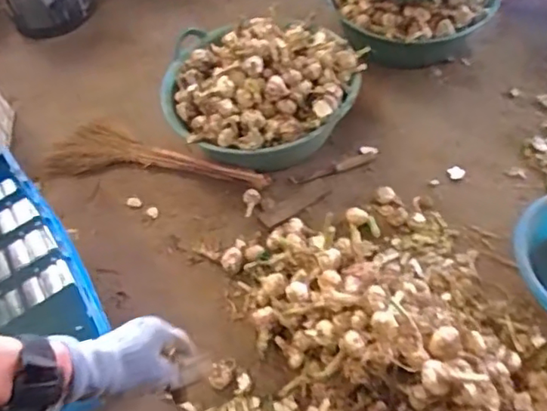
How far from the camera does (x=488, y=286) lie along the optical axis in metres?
1.368

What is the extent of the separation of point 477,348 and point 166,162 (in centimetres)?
101.8

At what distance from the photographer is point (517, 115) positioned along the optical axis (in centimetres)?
175.3

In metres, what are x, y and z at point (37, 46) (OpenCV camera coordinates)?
(-0.950, -0.640, 2.223)

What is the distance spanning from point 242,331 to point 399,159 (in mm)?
694

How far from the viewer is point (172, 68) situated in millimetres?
1679

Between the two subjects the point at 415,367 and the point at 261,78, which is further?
the point at 261,78

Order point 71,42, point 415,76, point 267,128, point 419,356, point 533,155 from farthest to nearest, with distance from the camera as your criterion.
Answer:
point 71,42
point 415,76
point 533,155
point 267,128
point 419,356

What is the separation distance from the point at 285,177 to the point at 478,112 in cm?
66.8

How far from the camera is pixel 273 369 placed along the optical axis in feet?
4.226

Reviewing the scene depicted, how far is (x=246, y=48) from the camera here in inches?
62.02

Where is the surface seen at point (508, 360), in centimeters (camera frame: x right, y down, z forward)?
(49.7, 32.9, 117.0)

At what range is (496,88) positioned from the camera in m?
1.844

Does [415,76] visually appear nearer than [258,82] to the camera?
No

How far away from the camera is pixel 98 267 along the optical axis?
1509 mm

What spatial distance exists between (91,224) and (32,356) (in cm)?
128.7

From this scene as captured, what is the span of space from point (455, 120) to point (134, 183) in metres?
1.016

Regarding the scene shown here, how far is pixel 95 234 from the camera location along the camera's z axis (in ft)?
5.238

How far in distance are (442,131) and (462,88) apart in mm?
249

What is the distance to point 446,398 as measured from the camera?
1042mm

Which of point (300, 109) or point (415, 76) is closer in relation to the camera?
point (300, 109)

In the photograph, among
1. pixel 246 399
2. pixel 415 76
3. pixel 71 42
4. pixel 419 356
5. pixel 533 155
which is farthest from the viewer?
pixel 71 42

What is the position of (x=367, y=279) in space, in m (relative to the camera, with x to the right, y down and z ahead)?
(0.213, 0.167, 1.250)
